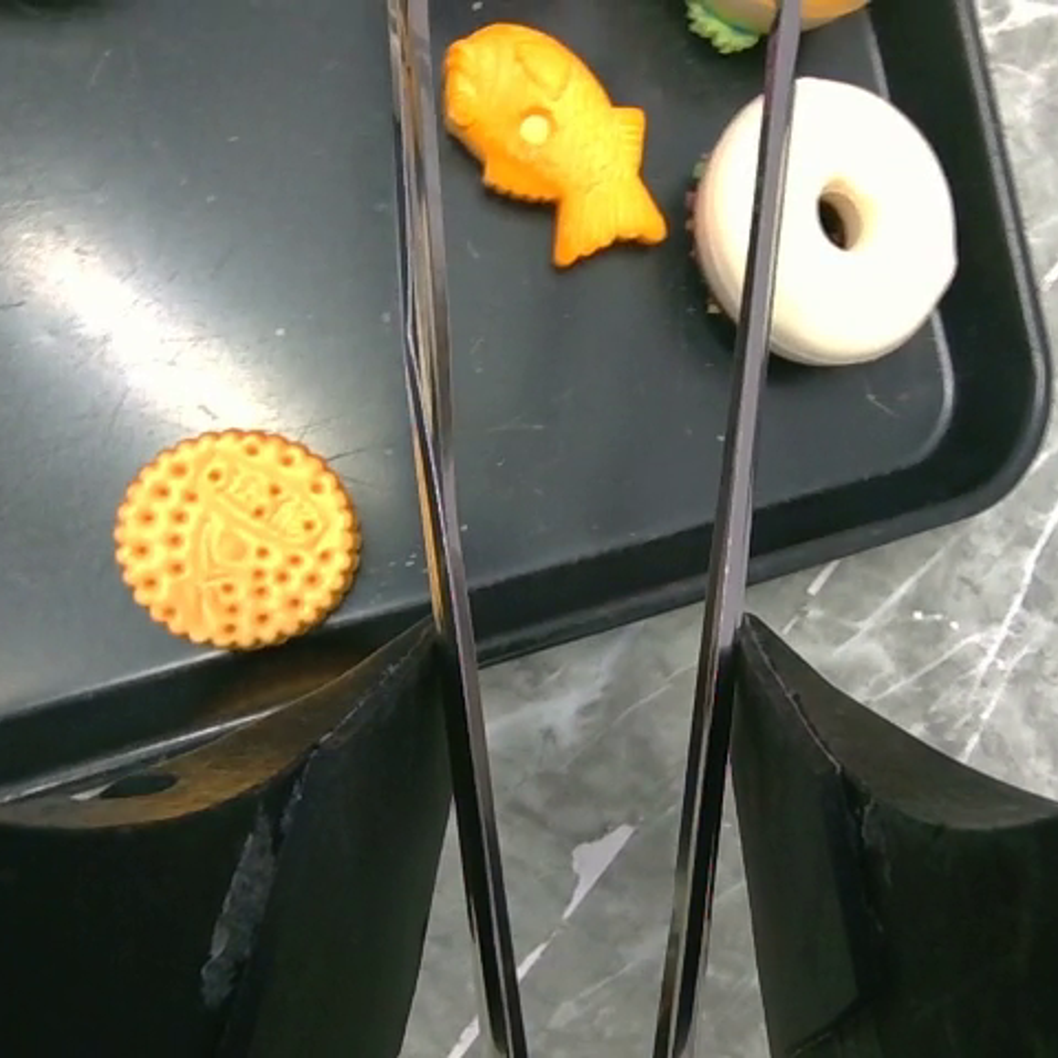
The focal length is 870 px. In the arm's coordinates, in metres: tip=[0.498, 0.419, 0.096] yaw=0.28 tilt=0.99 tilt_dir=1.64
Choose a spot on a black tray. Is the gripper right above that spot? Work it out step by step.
Black tray: at (150, 186)
Going straight down, the gripper lands at: (542, 623)
Gap right in the image ≈ -0.085 m
Gap up in the image ≈ 0.095 m
Image right, in the arm's axes = (cos(yaw), sin(yaw)) = (cos(0.28), sin(0.28)) = (0.961, 0.276)
Image up, in the arm's axes = (-sin(yaw), cos(yaw)) = (-0.276, 0.961)
Move = gap right · image right + gap up · image up = -0.085 · (0.961, 0.276) + 0.095 · (-0.276, 0.961) = (-0.108, 0.068) m
Goal = tip + move = (0.498, 0.419) + (-0.108, 0.068) = (0.390, 0.487) m
Length of the move = √((-0.108)² + 0.068²) = 0.128 m
Lined up (within 0.02 m)? 0.128 ≥ 0.02, so no
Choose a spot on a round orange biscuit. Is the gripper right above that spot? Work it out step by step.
Round orange biscuit: at (239, 527)
Going straight down, the gripper lands at: (542, 623)
Gap right in the image ≈ -0.063 m
Gap up in the image ≈ 0.020 m
Image right, in the arm's axes = (cos(yaw), sin(yaw)) = (cos(0.28), sin(0.28)) = (0.961, 0.276)
Image up, in the arm's axes = (-sin(yaw), cos(yaw)) = (-0.276, 0.961)
Move = gap right · image right + gap up · image up = -0.063 · (0.961, 0.276) + 0.020 · (-0.276, 0.961) = (-0.066, 0.002) m
Goal = tip + move = (0.498, 0.419) + (-0.066, 0.002) = (0.432, 0.421) m
Length of the move = √((-0.066)² + 0.002²) = 0.066 m
Lined up (within 0.02 m)? 0.066 ≥ 0.02, so no
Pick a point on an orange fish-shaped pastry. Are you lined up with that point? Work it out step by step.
Orange fish-shaped pastry: at (536, 120)
Going straight down, the gripper lands at: (542, 623)
Gap right in the image ≈ -0.002 m
Gap up in the image ≈ 0.116 m
Image right, in the arm's axes = (cos(yaw), sin(yaw)) = (cos(0.28), sin(0.28)) = (0.961, 0.276)
Image up, in the arm's axes = (-sin(yaw), cos(yaw)) = (-0.276, 0.961)
Move = gap right · image right + gap up · image up = -0.002 · (0.961, 0.276) + 0.116 · (-0.276, 0.961) = (-0.034, 0.111) m
Goal = tip + move = (0.498, 0.419) + (-0.034, 0.111) = (0.464, 0.530) m
Length of the move = √((-0.034)² + 0.111²) = 0.116 m
Lined up (within 0.02 m)? 0.116 ≥ 0.02, so no
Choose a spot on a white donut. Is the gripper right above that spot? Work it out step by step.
White donut: at (851, 303)
Going straight down, the gripper lands at: (542, 623)
Gap right in the image ≈ 0.074 m
Gap up in the image ≈ 0.077 m
Image right, in the arm's axes = (cos(yaw), sin(yaw)) = (cos(0.28), sin(0.28)) = (0.961, 0.276)
Image up, in the arm's axes = (-sin(yaw), cos(yaw)) = (-0.276, 0.961)
Move = gap right · image right + gap up · image up = 0.074 · (0.961, 0.276) + 0.077 · (-0.276, 0.961) = (0.050, 0.094) m
Goal = tip + move = (0.498, 0.419) + (0.050, 0.094) = (0.548, 0.513) m
Length of the move = √(0.050² + 0.094²) = 0.106 m
Lined up (within 0.02 m)? 0.106 ≥ 0.02, so no
